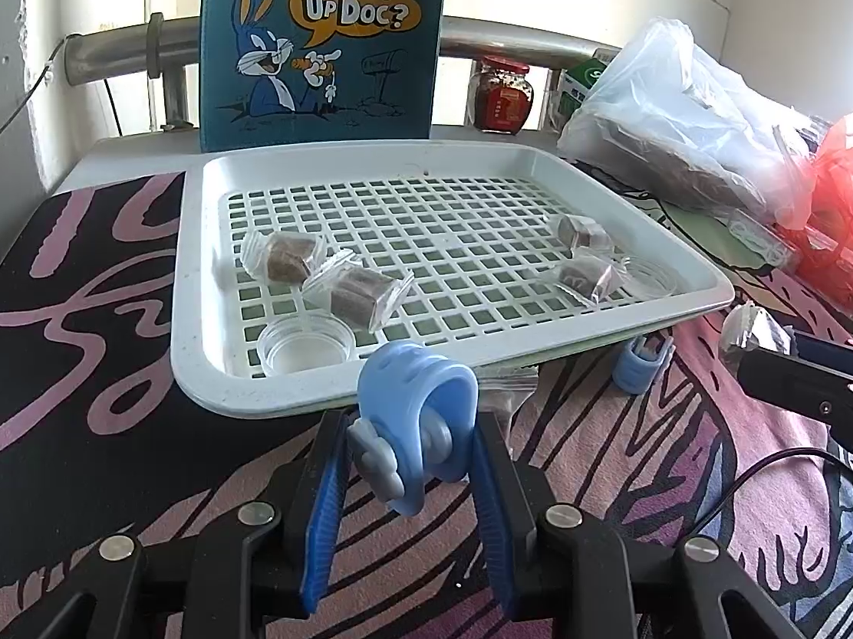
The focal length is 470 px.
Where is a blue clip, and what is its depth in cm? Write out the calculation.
Pixel: (413, 402)
Endpoints: (356, 418), (471, 441)
Size in the image = √((471 − 356)² + (441 − 418)²) = 117 px
Actual size ≈ 2.7 cm
Distance from the camera = focal length × actual size ÷ size in the image = 470 × 2.7 ÷ 117 = 10.8 cm
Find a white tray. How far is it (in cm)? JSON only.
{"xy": [693, 295], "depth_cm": 23.2}
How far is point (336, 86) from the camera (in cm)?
45.9
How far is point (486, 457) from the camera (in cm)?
9.8
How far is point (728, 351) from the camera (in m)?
0.146
